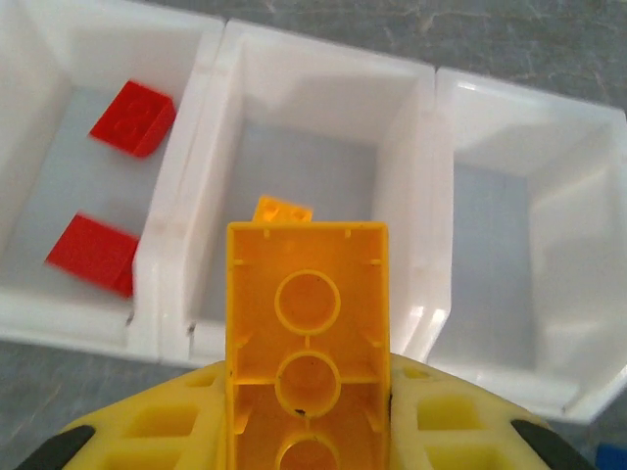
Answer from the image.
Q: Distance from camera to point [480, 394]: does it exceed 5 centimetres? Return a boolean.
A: True
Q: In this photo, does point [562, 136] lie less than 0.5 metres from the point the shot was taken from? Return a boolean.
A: True
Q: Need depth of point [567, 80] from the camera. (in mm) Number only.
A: 343
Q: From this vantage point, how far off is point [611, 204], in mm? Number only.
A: 217
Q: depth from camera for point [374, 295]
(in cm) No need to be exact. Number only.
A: 8
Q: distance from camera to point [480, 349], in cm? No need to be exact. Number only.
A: 25
